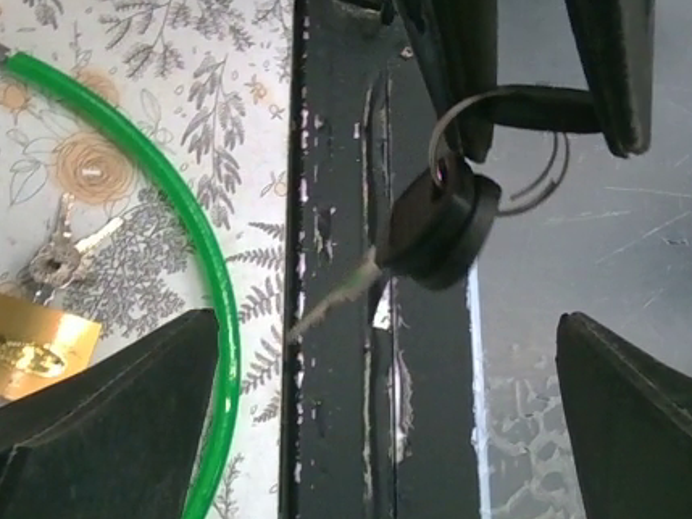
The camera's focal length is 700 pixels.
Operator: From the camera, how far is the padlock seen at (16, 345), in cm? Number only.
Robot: 32.5
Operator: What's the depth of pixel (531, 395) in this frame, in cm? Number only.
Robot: 46.2
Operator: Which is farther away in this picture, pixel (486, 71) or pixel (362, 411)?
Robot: pixel (362, 411)
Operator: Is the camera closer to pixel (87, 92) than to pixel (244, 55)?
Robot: yes
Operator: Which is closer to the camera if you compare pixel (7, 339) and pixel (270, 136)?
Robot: pixel (7, 339)
